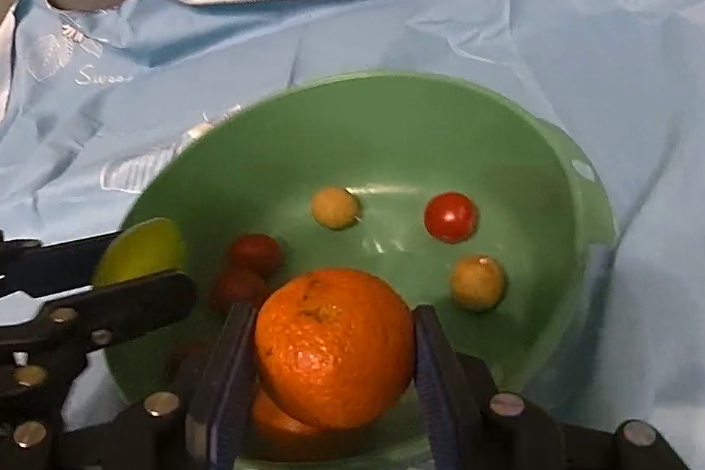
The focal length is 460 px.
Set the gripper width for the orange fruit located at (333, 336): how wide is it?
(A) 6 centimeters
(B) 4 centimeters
B
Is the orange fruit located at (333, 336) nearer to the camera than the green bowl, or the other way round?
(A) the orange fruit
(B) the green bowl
A
